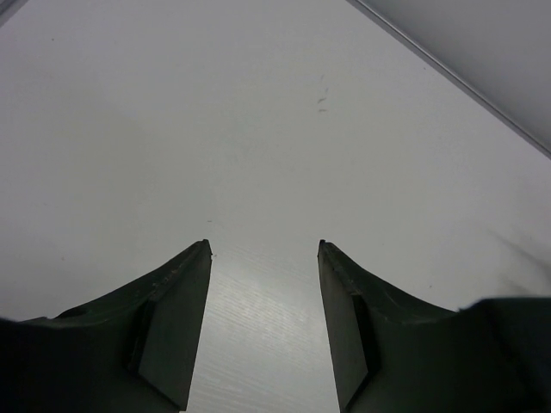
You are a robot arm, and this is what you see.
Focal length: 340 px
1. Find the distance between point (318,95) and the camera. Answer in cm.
It's roughly 48.0 centimeters from the lens.
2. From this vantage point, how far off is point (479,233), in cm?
I'd estimate 54.3 centimeters.
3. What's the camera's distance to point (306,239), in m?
The camera is 0.417 meters from point (306,239).
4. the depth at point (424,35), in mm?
The depth is 623 millimeters.
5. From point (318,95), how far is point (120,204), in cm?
Straight line: 30.2 centimeters.
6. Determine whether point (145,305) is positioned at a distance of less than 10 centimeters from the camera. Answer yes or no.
yes
